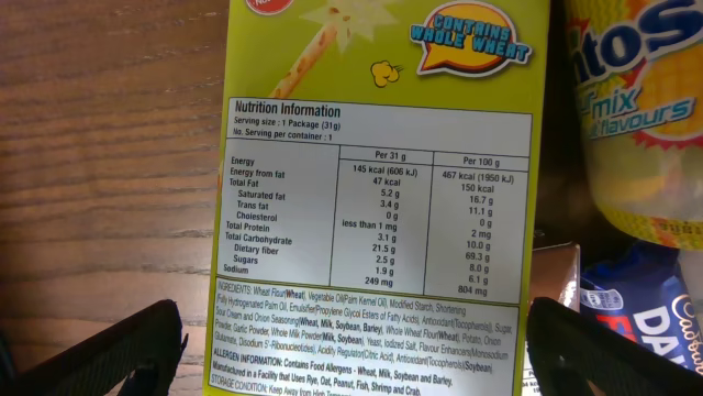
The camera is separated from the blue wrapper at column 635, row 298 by 4 in.
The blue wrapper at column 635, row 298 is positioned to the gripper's right.
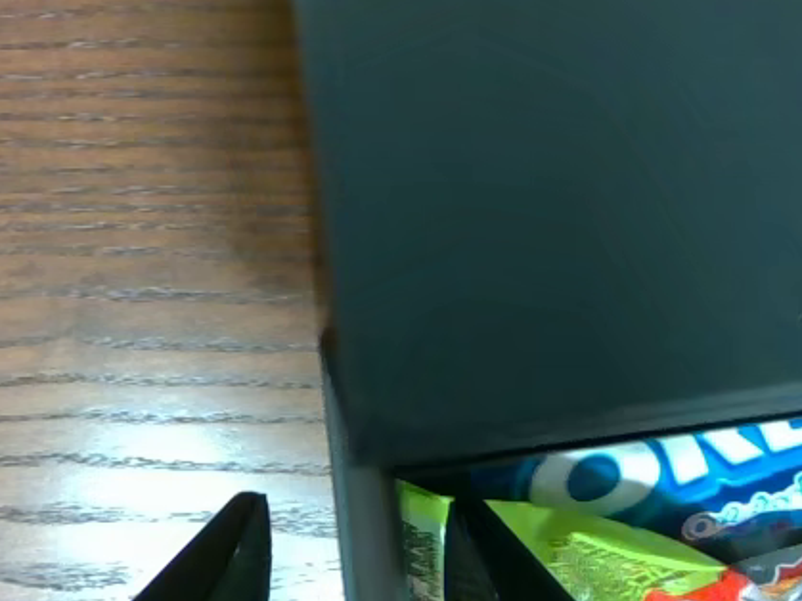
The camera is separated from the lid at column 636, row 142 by 4 in.
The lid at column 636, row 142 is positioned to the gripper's right.
